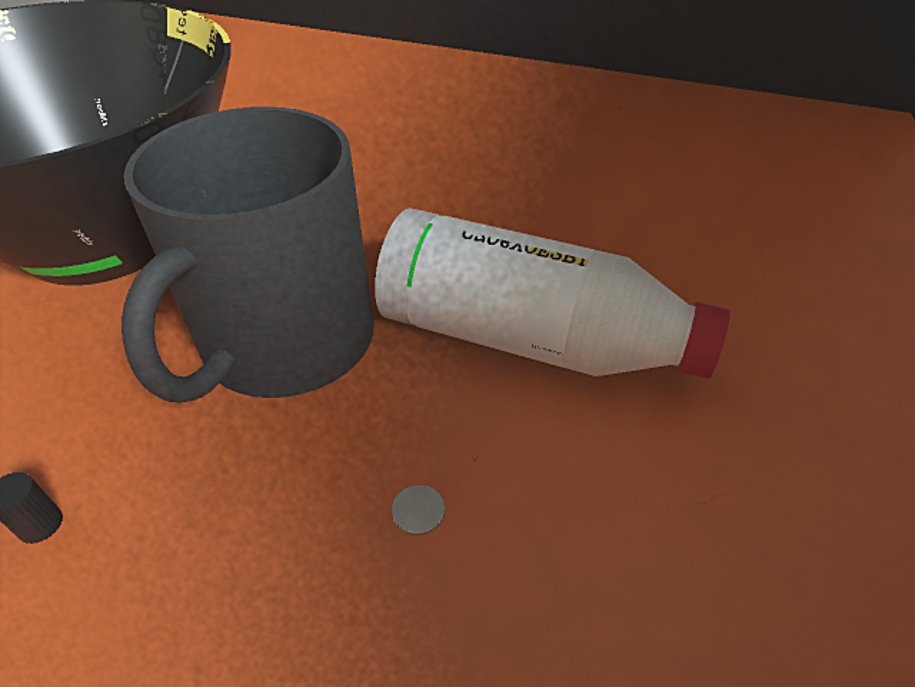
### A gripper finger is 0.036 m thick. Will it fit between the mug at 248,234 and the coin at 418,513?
Yes.

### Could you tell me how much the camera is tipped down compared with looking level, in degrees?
46 degrees.

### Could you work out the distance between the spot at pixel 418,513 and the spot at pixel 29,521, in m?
0.136 m.

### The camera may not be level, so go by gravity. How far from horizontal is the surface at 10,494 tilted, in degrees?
0 degrees.

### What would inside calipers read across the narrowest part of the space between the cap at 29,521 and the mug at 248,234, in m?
0.048 m.

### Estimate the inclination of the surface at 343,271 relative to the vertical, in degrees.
0 degrees.

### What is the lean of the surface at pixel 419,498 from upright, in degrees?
90 degrees.

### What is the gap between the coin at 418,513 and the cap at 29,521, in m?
0.122 m.

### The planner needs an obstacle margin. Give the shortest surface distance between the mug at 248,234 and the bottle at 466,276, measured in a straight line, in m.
0.005 m.

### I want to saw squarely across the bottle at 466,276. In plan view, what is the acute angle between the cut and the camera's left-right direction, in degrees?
68 degrees.

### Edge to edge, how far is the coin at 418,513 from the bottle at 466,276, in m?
0.069 m.

